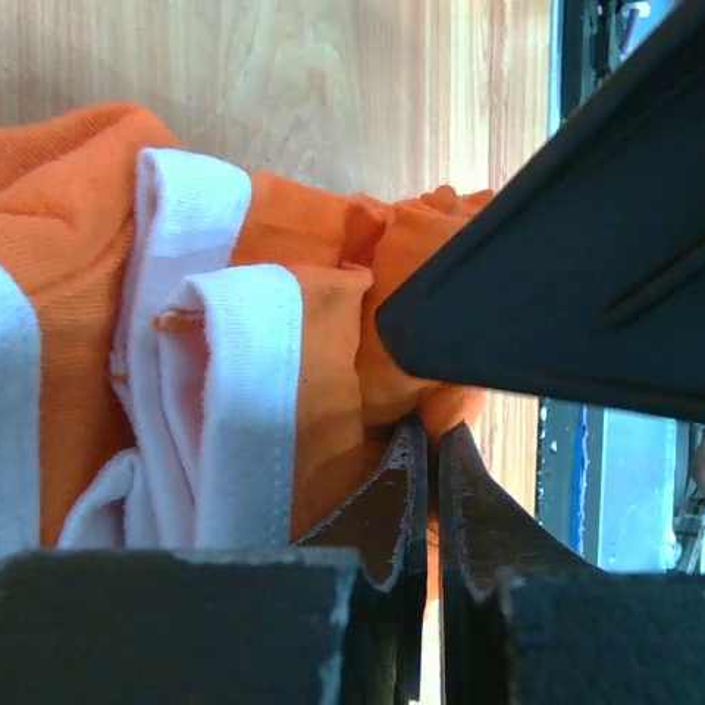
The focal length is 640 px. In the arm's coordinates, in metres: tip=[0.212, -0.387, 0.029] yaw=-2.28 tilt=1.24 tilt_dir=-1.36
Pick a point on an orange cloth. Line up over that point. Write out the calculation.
Orange cloth: at (27, 184)
Going straight down, the gripper lands at: (349, 424)
Error right in the image ≈ -0.087 m
Error up in the image ≈ 0.040 m
Image right, in the arm's axes = (cos(yaw), sin(yaw)) = (cos(-2.28), sin(-2.28)) = (-0.651, -0.759)
Image up, in the arm's axes = (-sin(yaw), cos(yaw)) = (0.759, -0.651)
Move = error right × image right + error up × image up = -0.087 × (-0.651, -0.759) + 0.040 × (0.759, -0.651) = (0.087, 0.040) m
Target = tip + move = (0.212, -0.387) + (0.087, 0.040) = (0.299, -0.347) m
Distance to move = √(0.087² + 0.040²) = 0.096 m
Lined up already (within 0.02 m)? 0.096 ≥ 0.02, so no
